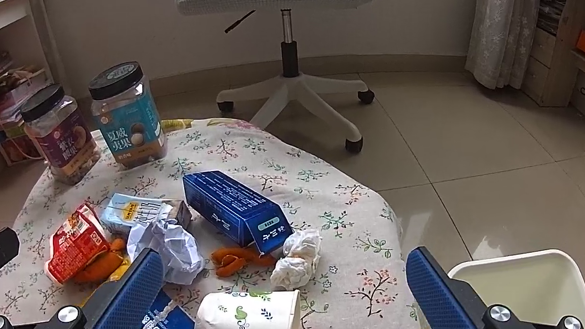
Is the blue box at pixel x=236, y=209 small enough across to fit a 40 mm opening? True or false? false
Could you tell me how far apart the white bin at pixel x=533, y=272 and the blue box at pixel x=236, y=209 really are? Report lengths in millimeters. Just the number. 388
Tell me the distance between the camera and the white bin. Report lengths in millimeters. Just the number. 274
